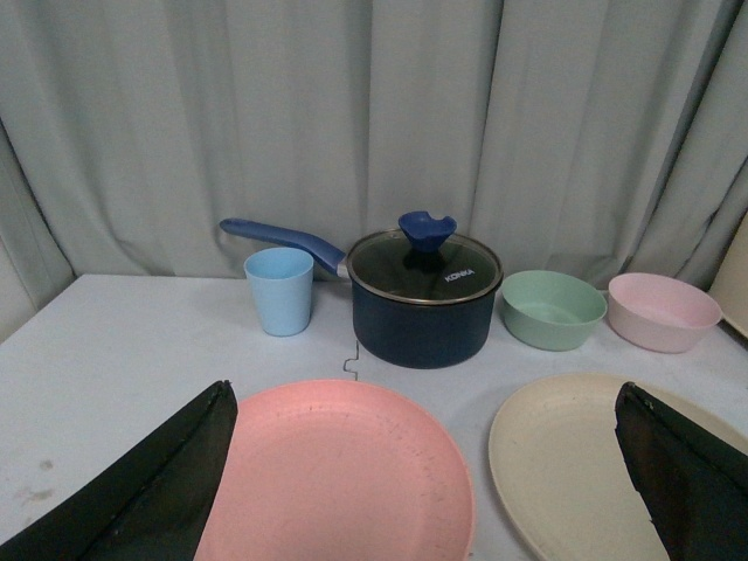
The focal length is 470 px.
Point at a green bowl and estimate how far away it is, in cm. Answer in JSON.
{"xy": [552, 310], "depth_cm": 60.3}
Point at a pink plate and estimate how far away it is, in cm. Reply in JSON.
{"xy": [344, 472], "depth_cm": 38.6}
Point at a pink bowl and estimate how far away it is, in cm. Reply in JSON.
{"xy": [669, 312], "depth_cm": 59.6}
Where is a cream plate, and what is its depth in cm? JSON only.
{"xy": [565, 487], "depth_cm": 37.3}
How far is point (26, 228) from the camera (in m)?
0.559
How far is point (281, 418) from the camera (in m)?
0.426
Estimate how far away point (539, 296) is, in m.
0.613
